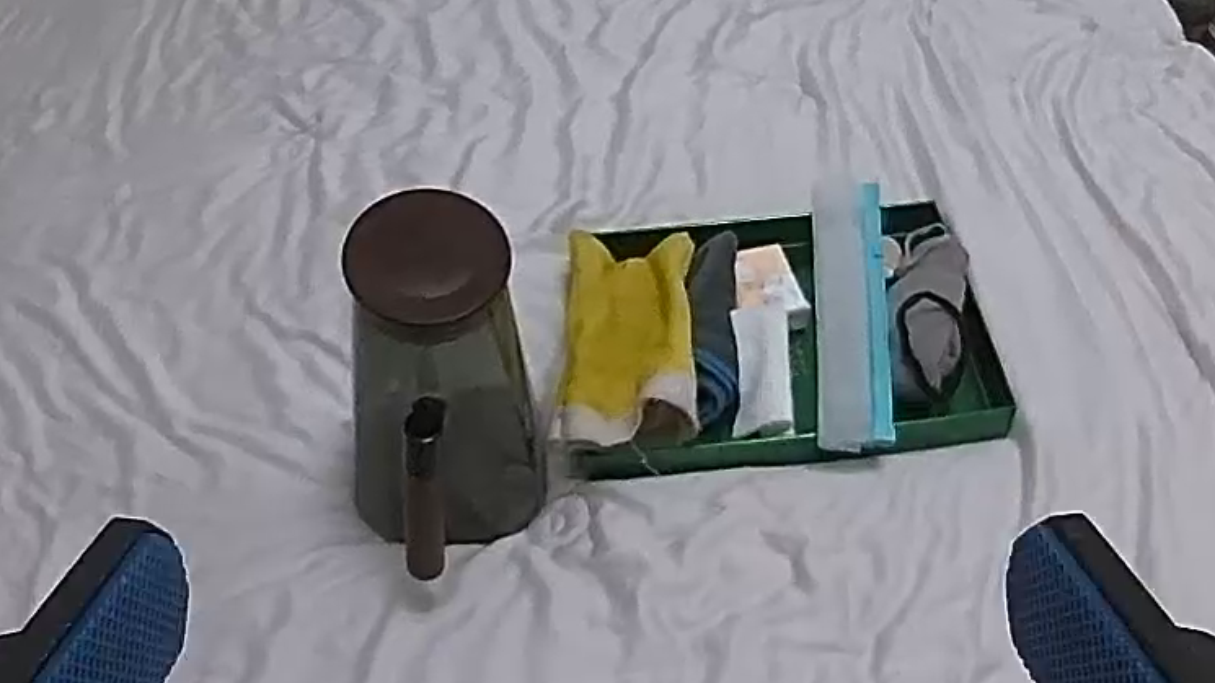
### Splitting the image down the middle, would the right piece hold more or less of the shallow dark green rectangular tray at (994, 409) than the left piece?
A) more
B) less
A)

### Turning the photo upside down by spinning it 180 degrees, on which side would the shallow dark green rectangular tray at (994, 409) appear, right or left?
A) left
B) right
A)

